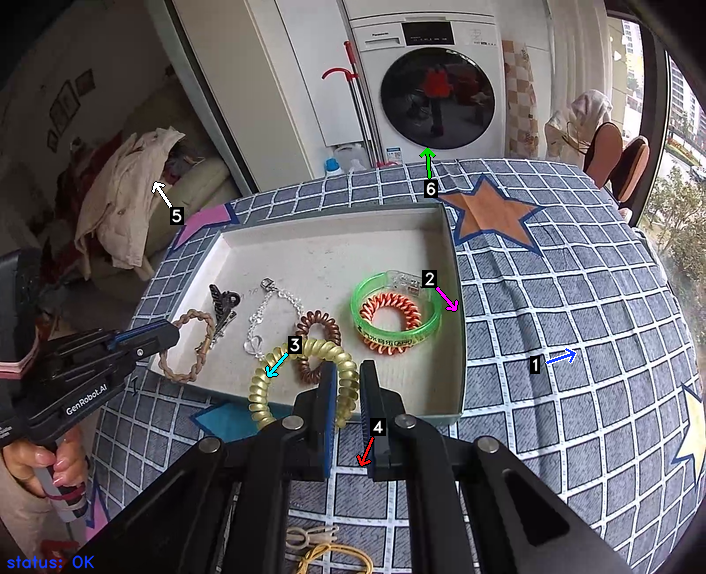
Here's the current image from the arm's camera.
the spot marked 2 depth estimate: 19.9 centimetres
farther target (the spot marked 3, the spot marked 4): The spot marked 4
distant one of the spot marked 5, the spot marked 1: The spot marked 5
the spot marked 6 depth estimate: 106.4 centimetres
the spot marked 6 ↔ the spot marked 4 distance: 126.1 centimetres
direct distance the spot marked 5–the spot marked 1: 127.5 centimetres
